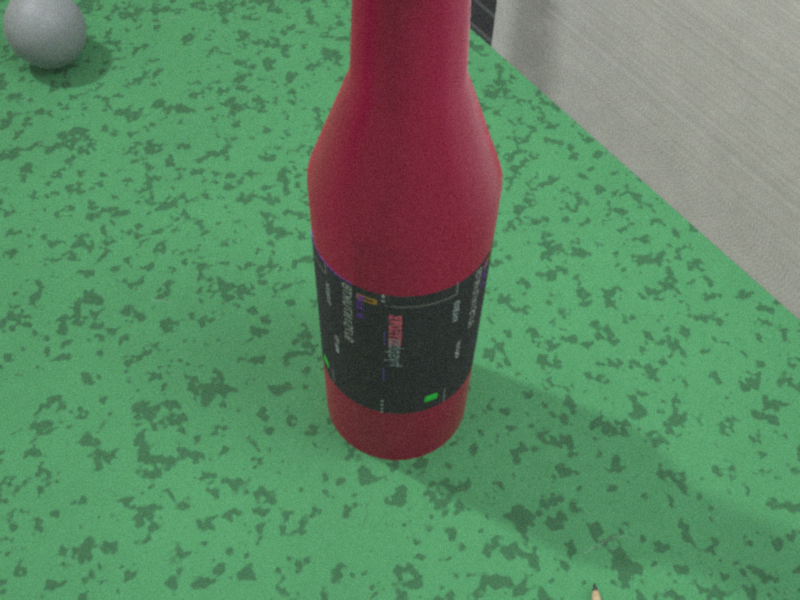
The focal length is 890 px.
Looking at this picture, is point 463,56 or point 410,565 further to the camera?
point 410,565

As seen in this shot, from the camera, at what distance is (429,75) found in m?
0.223

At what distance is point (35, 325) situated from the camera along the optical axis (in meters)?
0.402

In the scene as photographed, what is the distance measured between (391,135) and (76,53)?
0.325 m

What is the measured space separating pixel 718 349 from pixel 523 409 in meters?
0.096

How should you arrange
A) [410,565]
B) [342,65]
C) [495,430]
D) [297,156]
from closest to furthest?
[410,565] < [495,430] < [297,156] < [342,65]

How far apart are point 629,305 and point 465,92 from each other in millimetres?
207

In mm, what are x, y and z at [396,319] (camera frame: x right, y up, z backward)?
(-1, -6, -284)

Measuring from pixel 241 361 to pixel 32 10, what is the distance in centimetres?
23.1

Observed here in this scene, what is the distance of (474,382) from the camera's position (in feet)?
1.279

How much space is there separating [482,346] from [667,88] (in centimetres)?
54.5

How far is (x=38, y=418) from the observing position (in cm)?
37.5

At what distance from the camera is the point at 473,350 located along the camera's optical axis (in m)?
0.334

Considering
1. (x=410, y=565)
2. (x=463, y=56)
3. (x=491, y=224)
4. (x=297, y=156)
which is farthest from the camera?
(x=297, y=156)

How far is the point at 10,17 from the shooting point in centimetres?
47.3

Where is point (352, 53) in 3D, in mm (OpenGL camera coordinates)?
(-12, 64, -230)

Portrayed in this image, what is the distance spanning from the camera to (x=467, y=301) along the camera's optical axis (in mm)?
291

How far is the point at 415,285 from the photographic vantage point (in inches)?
10.62

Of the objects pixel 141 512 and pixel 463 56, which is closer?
pixel 463 56

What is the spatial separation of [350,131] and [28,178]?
0.906 feet

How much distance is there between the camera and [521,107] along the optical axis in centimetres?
49.3

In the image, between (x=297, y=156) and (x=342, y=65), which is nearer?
(x=297, y=156)

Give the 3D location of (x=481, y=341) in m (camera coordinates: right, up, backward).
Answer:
(0.037, -0.019, -0.402)
